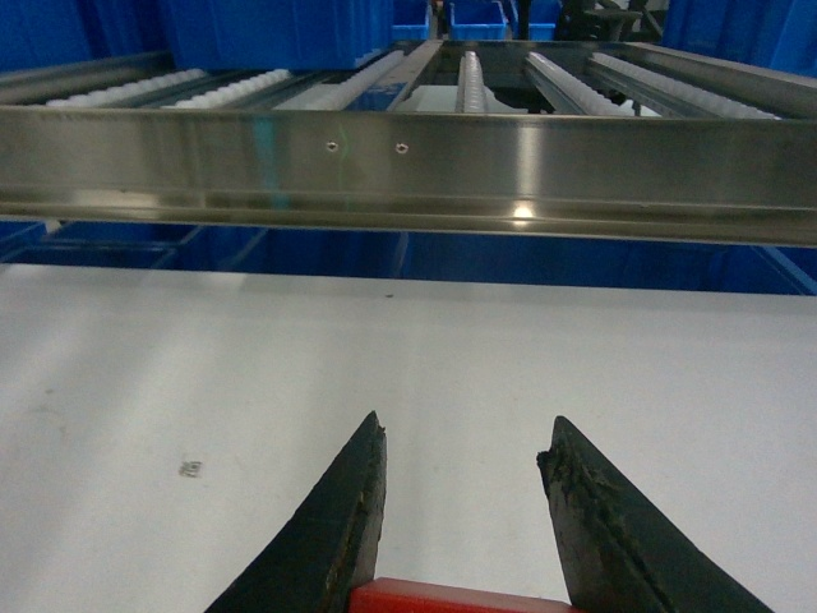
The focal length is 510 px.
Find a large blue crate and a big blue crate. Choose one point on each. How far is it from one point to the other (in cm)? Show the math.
Large blue crate: at (761, 32), depth ≈ 78.3 cm
Big blue crate: at (234, 31), depth ≈ 81.4 cm
Difference across the image ≈ 82.3 cm
Depth difference = 81.4 - 78.3 = 3.1 cm
Total distance = sqrt(difference across the image^2 + depth difference^2) = sqrt(82.3^2 + 3.1^2) = 82.4 cm
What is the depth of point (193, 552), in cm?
31.6
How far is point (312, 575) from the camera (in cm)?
6.2
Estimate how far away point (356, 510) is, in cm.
7.3
